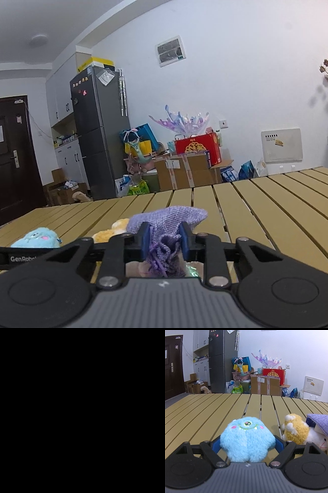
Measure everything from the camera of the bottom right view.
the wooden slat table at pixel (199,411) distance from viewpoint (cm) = 36.5
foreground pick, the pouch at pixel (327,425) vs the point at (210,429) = pouch at pixel (327,425)
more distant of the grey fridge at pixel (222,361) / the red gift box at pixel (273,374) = grey fridge
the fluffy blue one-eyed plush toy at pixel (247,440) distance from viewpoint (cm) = 11.6
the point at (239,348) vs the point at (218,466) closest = point at (218,466)
